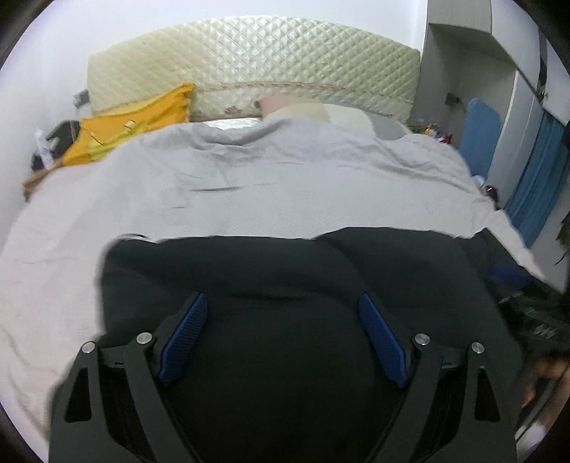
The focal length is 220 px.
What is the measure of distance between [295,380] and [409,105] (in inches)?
51.43

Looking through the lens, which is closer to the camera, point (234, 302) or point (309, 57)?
point (234, 302)

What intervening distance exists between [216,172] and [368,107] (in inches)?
33.94

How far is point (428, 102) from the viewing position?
2.917 ft

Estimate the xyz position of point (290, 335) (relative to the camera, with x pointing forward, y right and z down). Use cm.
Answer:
(10.1, 0.4, 5.0)

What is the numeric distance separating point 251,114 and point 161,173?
0.612 meters

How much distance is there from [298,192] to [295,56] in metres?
0.722

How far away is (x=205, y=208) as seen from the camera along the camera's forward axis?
37.2cm

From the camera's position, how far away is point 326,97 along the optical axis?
83.9 centimetres

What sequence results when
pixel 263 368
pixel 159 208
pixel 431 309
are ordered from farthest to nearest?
pixel 159 208
pixel 431 309
pixel 263 368

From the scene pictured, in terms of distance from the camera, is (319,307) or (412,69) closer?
(319,307)

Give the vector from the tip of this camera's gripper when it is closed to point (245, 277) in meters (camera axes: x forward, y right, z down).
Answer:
(-0.005, -0.021, -0.010)

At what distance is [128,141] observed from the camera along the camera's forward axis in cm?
42.2

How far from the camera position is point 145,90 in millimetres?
664

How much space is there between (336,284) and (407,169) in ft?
1.765

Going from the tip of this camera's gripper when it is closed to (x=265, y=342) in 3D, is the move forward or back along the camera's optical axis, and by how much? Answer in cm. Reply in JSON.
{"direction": "back", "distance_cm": 3.2}

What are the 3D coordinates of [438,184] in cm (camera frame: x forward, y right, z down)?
(50.2, 44.2, -14.4)

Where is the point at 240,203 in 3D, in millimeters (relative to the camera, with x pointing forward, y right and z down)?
(397, -77, -58)

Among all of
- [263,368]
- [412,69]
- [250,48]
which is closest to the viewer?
[263,368]

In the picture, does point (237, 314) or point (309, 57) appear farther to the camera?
point (309, 57)

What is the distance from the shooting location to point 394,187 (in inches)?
18.34

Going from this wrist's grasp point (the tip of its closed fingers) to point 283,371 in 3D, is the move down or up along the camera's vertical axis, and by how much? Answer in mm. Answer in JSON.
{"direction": "down", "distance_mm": 27}

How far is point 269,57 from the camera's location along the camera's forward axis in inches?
27.41

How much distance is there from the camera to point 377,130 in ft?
2.147

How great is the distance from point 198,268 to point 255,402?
0.084m

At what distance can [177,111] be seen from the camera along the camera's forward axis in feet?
2.144

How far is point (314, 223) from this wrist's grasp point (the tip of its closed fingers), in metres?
0.256
